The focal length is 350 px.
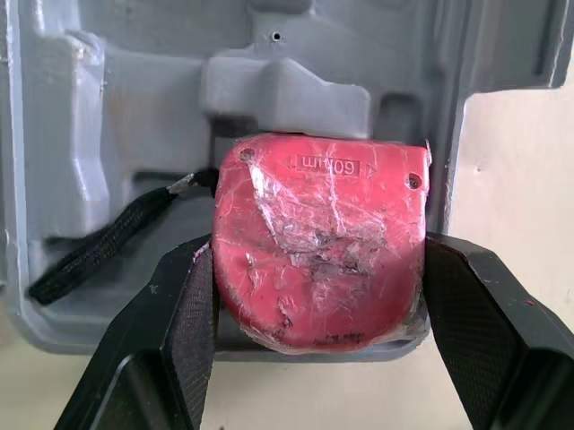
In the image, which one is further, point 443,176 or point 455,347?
point 443,176

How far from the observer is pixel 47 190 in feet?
0.306

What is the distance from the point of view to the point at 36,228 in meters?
0.094

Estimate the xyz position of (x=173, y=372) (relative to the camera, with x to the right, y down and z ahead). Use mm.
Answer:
(-20, 27, 60)

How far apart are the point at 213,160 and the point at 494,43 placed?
0.273 ft

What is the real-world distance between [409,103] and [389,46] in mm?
18

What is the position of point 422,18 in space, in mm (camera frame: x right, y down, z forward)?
(39, -57, 102)

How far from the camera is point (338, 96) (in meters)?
0.096

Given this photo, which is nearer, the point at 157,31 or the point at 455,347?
the point at 455,347

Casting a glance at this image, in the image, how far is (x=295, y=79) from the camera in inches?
3.72

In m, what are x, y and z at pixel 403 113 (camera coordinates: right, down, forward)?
(0.035, -0.031, 0.107)

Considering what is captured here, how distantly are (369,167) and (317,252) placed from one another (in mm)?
28

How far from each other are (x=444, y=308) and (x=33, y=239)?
107 millimetres

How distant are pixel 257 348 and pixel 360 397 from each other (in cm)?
5.3

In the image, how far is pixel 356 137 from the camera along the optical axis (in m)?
0.097

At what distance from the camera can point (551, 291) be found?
0.426 feet

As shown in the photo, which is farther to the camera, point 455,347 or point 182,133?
point 182,133

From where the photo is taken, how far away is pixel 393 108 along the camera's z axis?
10.7 cm

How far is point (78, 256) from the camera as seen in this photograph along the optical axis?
0.098 m

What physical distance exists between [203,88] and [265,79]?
0.018 metres

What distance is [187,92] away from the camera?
0.333ft
